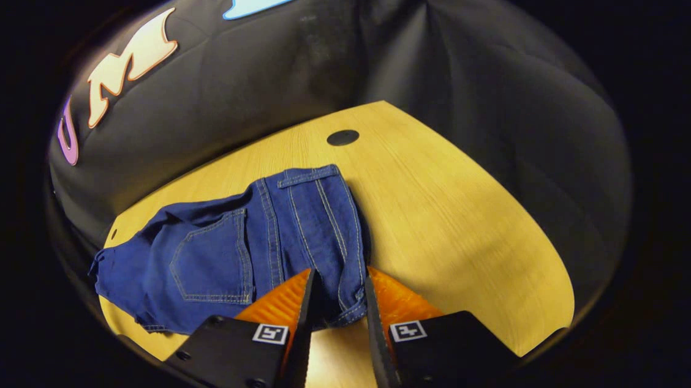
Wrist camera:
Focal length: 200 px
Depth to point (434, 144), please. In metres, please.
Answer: Approx. 0.249 metres.
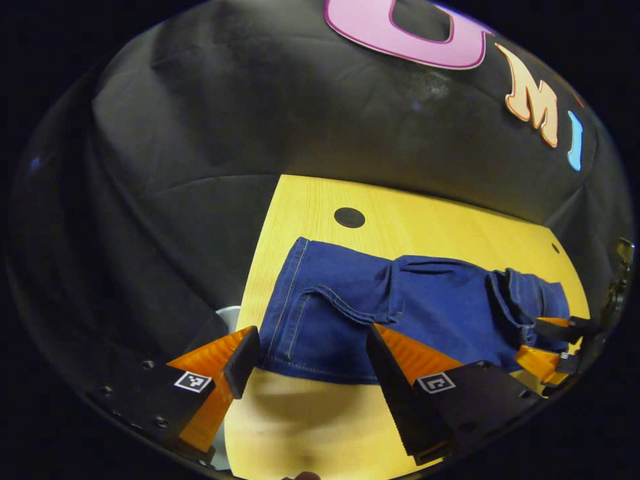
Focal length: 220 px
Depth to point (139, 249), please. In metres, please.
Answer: Approx. 0.369 metres.
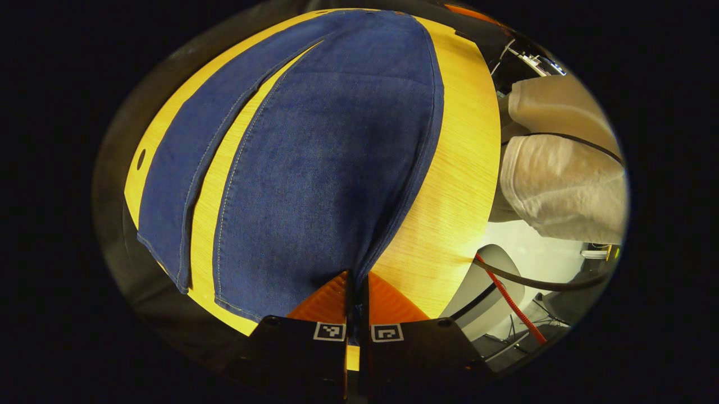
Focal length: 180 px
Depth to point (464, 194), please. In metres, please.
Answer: Approx. 0.123 metres.
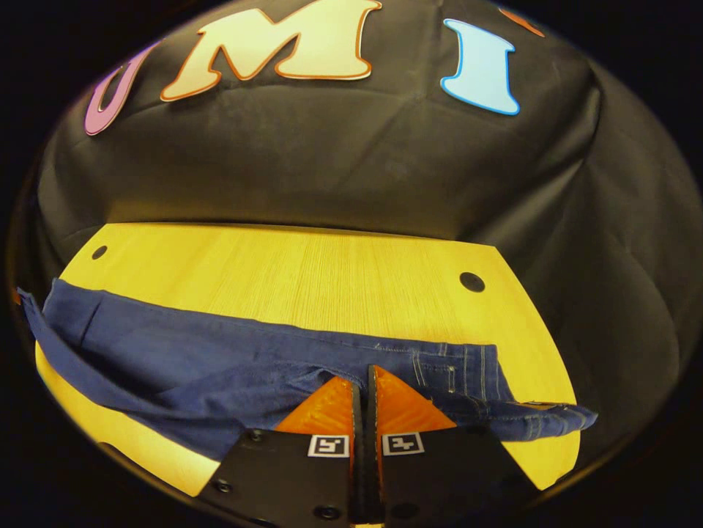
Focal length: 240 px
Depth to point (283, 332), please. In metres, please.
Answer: Approx. 0.267 metres.
